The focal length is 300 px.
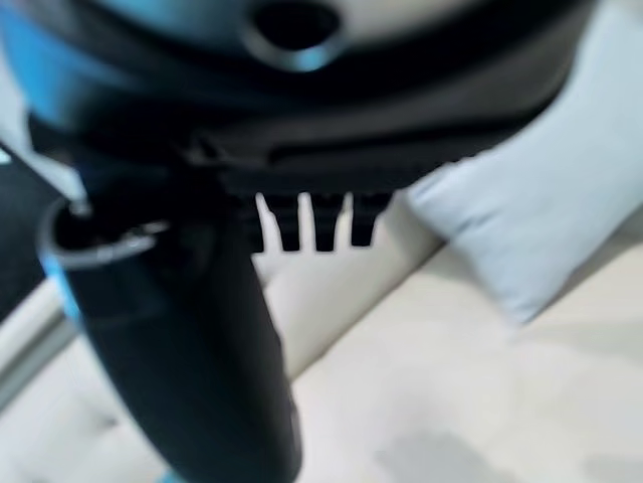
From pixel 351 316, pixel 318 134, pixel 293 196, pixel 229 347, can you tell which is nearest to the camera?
pixel 318 134

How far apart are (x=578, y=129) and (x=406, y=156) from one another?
0.33 metres

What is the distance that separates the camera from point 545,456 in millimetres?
242

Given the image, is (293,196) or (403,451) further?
(403,451)

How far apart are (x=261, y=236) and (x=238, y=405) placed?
0.07m

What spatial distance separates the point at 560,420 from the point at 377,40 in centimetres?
32.8

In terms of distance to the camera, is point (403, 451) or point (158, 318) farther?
point (403, 451)

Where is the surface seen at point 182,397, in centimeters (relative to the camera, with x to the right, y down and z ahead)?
(-3.2, 3.4, 7.1)

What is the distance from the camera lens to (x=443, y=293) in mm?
440

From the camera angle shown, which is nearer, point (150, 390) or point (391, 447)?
point (150, 390)

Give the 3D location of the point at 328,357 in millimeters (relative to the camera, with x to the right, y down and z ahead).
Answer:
(13, 184, 528)

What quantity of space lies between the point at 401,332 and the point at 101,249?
0.44m

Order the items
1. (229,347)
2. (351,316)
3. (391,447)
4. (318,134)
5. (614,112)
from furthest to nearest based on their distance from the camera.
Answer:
(351,316), (391,447), (614,112), (229,347), (318,134)

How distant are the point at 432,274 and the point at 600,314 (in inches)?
8.58

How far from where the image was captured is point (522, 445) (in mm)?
257

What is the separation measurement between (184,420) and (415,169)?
8.0 centimetres

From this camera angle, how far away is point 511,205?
0.30 m

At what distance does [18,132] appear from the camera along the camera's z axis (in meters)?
0.65

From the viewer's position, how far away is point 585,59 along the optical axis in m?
0.29

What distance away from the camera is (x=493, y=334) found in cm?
34.6

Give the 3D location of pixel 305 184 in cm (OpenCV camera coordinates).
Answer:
(-0.3, -1.5, 6.8)

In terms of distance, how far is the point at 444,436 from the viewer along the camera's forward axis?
307 mm

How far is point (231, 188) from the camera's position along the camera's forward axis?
6.8cm
